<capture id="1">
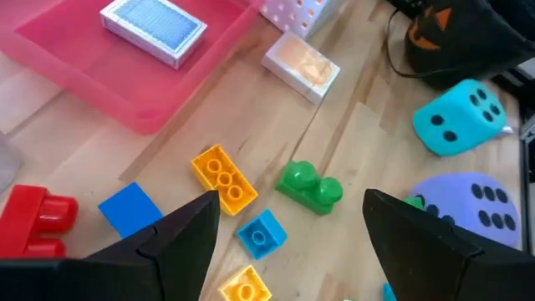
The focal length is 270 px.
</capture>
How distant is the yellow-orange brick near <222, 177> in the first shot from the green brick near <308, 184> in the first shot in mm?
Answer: Around 85 mm, point to point.
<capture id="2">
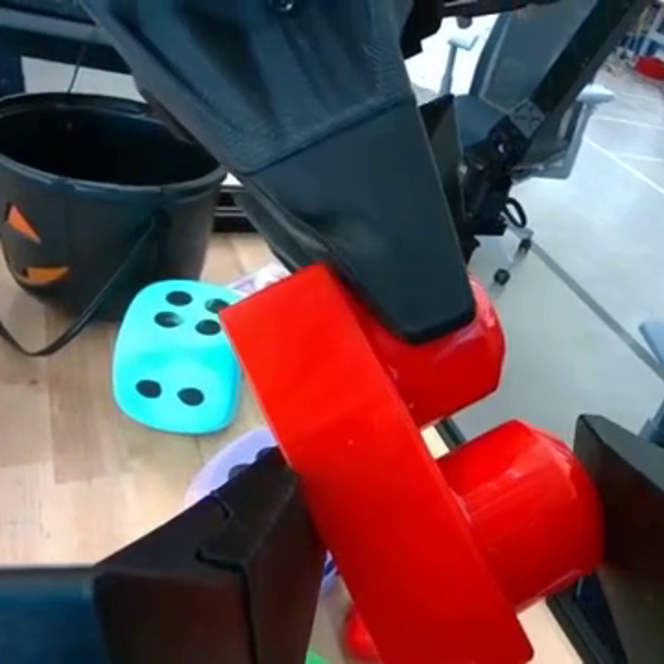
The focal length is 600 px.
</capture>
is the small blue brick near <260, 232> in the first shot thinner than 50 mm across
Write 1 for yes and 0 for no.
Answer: 1
